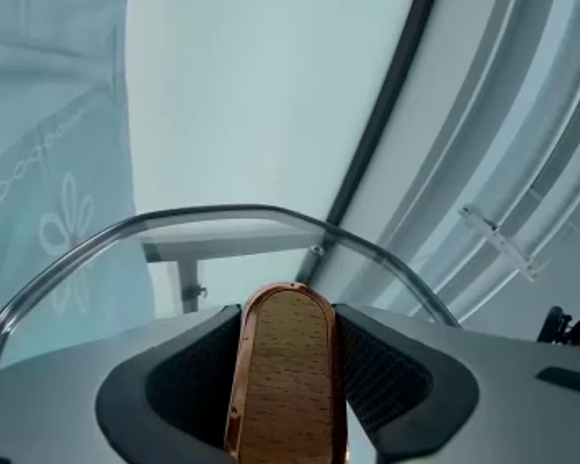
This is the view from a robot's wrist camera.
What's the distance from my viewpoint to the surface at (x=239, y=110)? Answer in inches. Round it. 34 in
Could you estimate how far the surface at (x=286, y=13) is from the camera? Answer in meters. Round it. 0.65 m
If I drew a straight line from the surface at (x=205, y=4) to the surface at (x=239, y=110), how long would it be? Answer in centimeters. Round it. 41 cm
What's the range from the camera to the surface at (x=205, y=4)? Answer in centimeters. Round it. 55 cm
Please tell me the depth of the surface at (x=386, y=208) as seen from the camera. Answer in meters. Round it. 1.18 m
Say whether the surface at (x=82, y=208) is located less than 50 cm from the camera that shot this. yes
